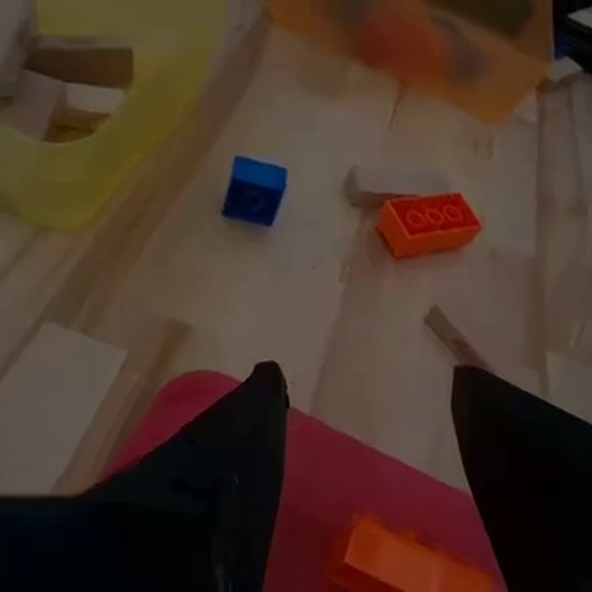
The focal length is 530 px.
A robot must reject the incorrect claim about distance to the camera. Which does it reject: the pale wooden block at <12, 453> is nearer or the orange brick at <428, 224> is nearer?
The orange brick is nearer
First claim: the tan wooden block at <377, 183> is closer to the camera than the pale wooden block at <12, 453>. Second claim: the pale wooden block at <12, 453> is closer to the camera than the tan wooden block at <377, 183>. Which should be rejected, the second claim or the first claim?
The first claim
If I put my fingers on the right side of the small blue brick at <255, 183>, from the camera's view, are they between the small blue brick at <255, 183> and the pale wooden block at <12, 453>?
No
To find the pale wooden block at <12, 453> in a copy of this photo rotated 180 degrees, should you look on the left or right?
Right
